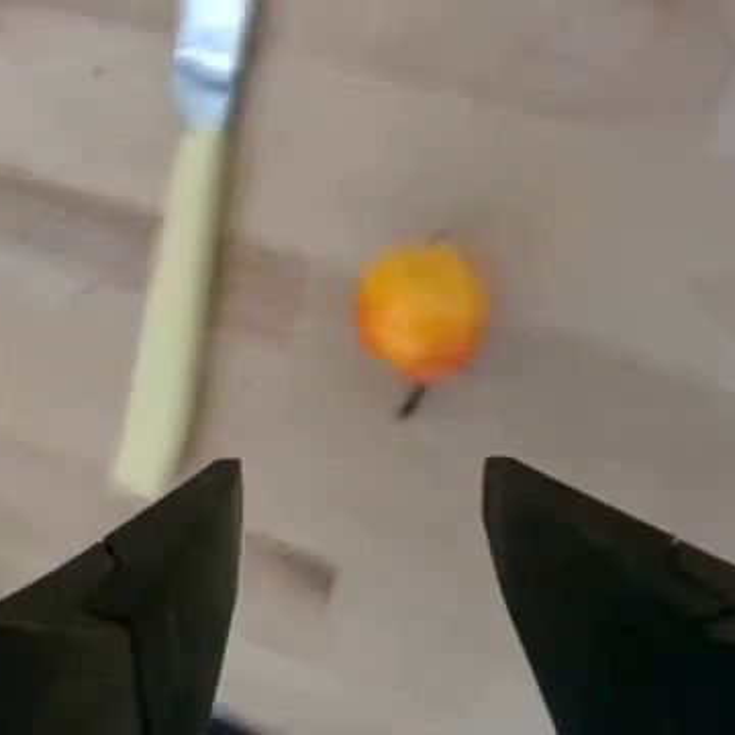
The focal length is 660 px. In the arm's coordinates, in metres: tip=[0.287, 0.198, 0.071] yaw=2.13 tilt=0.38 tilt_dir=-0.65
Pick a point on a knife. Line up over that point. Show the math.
Knife: at (209, 37)
Where the gripper would land: (416, 360)
Offset right in the picture ≈ -0.060 m
Offset up in the picture ≈ 0.064 m
Picture right, in the arm's axes = (cos(yaw), sin(yaw)) = (cos(2.13), sin(2.13)) = (-0.531, 0.848)
Picture up, in the arm's axes = (-sin(yaw), cos(yaw)) = (-0.848, -0.531)
Move = offset right × picture right + offset up × picture up = -0.060 × (-0.531, 0.848) + 0.064 × (-0.848, -0.531) = (-0.022, -0.085) m
Goal = tip + move = (0.287, 0.198) + (-0.022, -0.085) = (0.265, 0.113) m
Distance to move = √((-0.022)² + (-0.085)²) = 0.088 m
Already lined up (within 0.02 m)? 0.088 ≥ 0.02, so no
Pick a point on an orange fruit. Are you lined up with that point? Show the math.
Orange fruit: at (423, 303)
Where the gripper would land: (416, 360)
Offset right in the picture ≈ 0.000 m
Offset up in the picture ≈ 0.013 m
Picture right, in the arm's axes = (cos(yaw), sin(yaw)) = (cos(2.13), sin(2.13)) = (-0.531, 0.848)
Picture up, in the arm's axes = (-sin(yaw), cos(yaw)) = (-0.848, -0.531)
Move = offset right × picture right + offset up × picture up = 0.000 × (-0.531, 0.848) + 0.013 × (-0.848, -0.531) = (-0.011, -0.007) m
Goal = tip + move = (0.287, 0.198) + (-0.011, -0.007) = (0.276, 0.191) m
Distance to move = √((-0.011)² + (-0.007)²) = 0.013 m
Lined up (within 0.02 m)? 0.013 < 0.02, so yes
